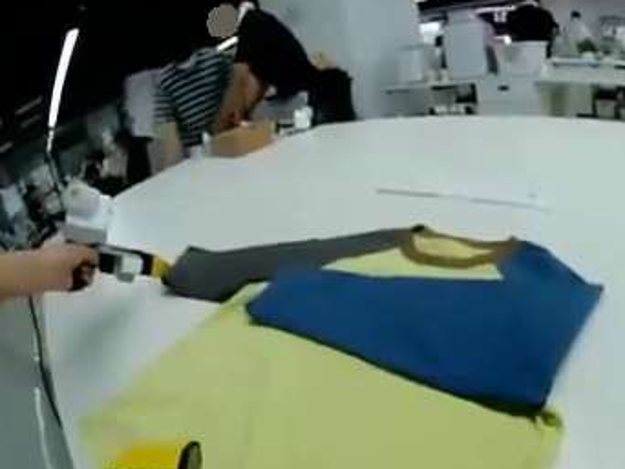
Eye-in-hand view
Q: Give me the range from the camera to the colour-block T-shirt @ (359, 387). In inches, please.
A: 10.2 inches.
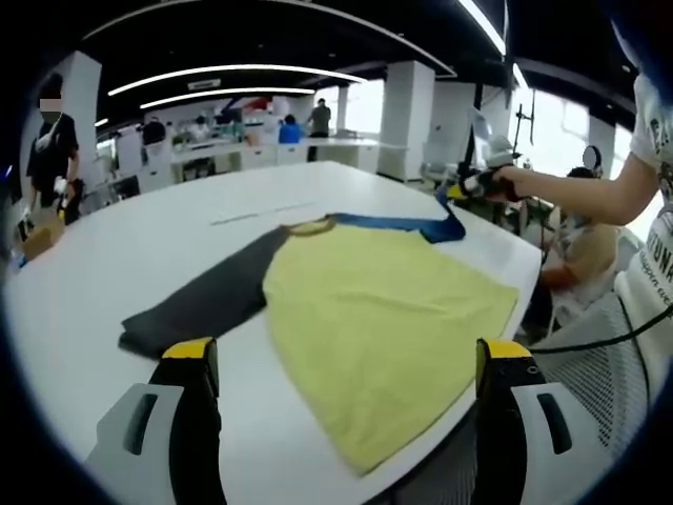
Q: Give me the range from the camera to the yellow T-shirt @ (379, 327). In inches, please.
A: 10.2 inches.
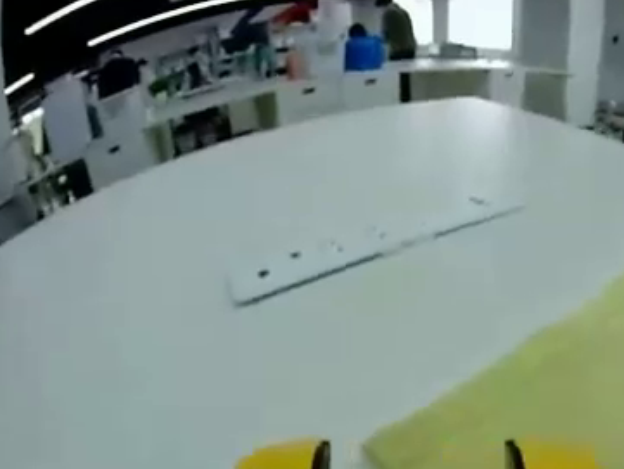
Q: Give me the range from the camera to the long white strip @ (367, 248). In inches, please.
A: 12.5 inches.
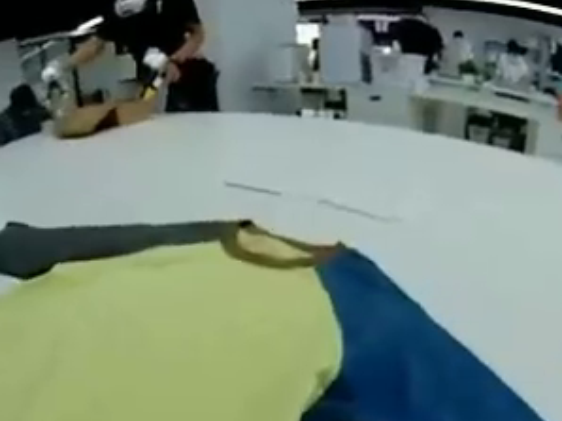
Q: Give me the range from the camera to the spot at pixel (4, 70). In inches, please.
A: 175.1 inches.
